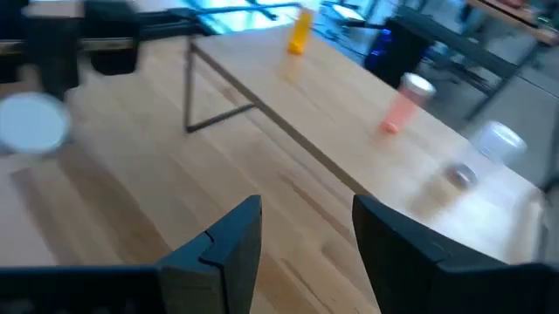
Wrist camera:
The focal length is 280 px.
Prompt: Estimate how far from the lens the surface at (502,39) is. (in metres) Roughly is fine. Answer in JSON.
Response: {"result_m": 2.82}

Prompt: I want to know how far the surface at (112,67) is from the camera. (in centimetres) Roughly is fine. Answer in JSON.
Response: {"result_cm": 23}

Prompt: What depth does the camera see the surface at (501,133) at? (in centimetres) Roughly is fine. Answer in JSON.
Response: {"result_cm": 26}

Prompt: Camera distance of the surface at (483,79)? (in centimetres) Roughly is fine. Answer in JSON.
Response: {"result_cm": 287}

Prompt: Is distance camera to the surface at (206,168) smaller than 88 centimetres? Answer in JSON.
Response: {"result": true}

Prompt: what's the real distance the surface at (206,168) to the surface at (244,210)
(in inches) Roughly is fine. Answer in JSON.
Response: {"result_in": 13}

